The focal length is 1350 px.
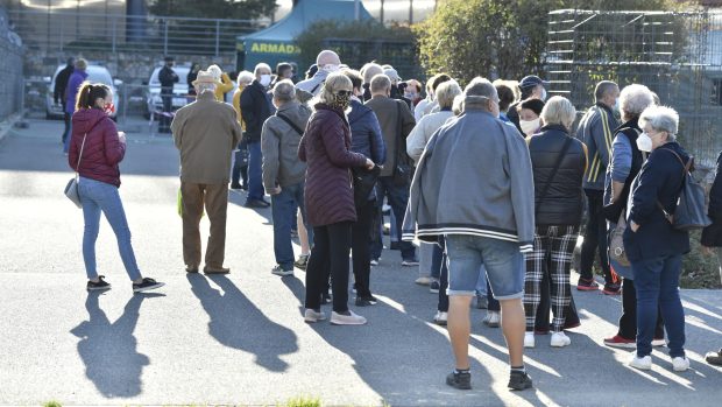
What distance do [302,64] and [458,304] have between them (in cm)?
2502

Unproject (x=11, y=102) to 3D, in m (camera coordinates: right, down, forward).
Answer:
(-8.45, -2.45, 32.59)

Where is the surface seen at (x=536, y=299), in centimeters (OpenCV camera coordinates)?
(121, 66, 934)

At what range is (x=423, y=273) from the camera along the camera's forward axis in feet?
38.8

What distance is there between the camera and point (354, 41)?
2856 cm

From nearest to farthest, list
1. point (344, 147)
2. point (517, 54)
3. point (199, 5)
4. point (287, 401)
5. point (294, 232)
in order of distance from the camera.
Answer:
point (287, 401) < point (344, 147) < point (294, 232) < point (517, 54) < point (199, 5)

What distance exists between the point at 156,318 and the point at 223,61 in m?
33.7

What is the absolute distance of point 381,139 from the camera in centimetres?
1064

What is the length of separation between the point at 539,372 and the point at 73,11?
44097mm

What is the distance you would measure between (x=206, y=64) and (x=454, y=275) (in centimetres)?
3549

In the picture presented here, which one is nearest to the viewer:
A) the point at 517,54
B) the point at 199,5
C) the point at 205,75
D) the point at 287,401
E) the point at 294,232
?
the point at 287,401

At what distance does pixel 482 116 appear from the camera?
25.5ft

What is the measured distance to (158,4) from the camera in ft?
169

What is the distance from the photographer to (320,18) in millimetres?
34031

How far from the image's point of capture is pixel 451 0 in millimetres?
20156

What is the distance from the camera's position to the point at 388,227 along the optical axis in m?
15.6

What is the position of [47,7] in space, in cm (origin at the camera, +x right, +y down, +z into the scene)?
(-1113, -694, 4788)

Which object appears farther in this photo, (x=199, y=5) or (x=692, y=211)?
(x=199, y=5)

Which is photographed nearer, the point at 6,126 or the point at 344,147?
the point at 344,147

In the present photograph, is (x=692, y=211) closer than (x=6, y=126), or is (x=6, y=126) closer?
(x=692, y=211)

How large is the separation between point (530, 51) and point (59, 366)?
41.8 ft

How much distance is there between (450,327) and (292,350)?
4.79 ft

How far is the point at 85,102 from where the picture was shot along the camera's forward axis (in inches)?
427
